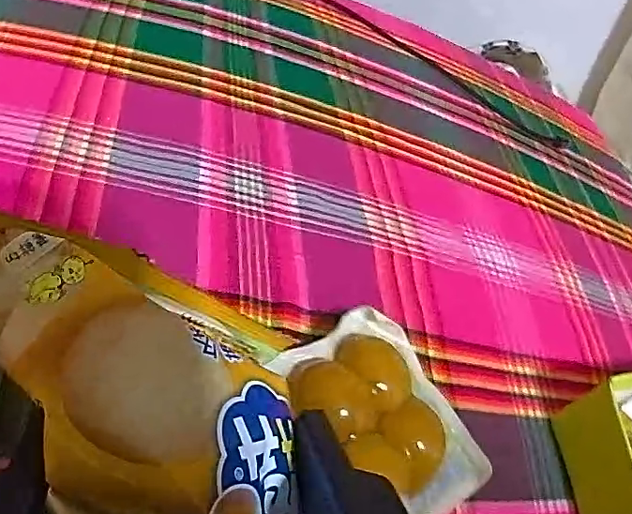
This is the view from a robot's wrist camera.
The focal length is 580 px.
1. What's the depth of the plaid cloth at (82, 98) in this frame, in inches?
8.8 inches or so.
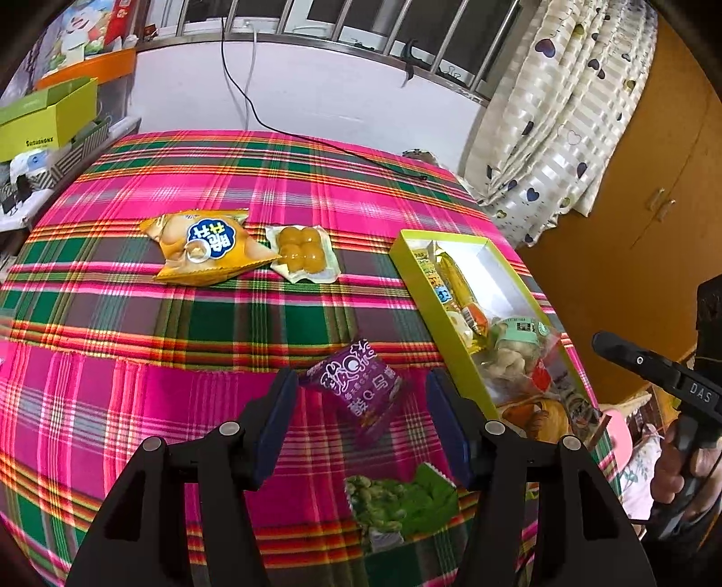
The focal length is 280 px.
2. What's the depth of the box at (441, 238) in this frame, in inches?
12.2 inches or so.
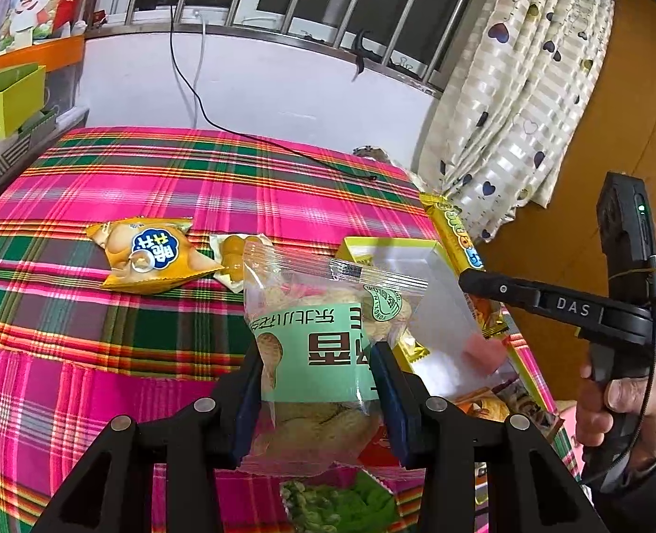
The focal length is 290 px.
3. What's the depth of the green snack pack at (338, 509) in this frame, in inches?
4.5 inches or so.
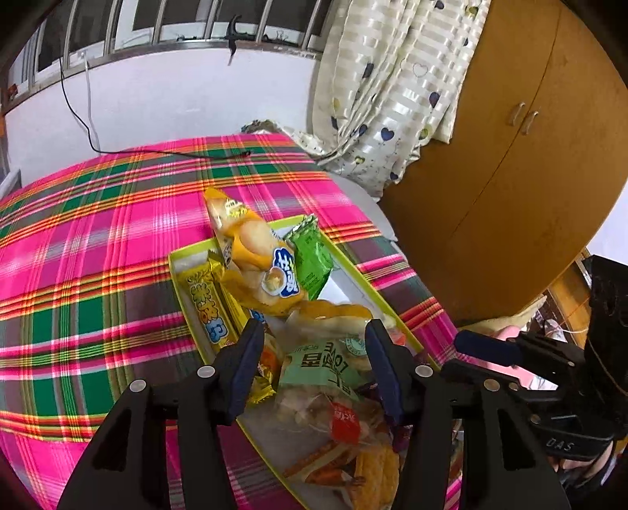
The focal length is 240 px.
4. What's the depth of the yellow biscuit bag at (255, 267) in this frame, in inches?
6.0 inches or so.
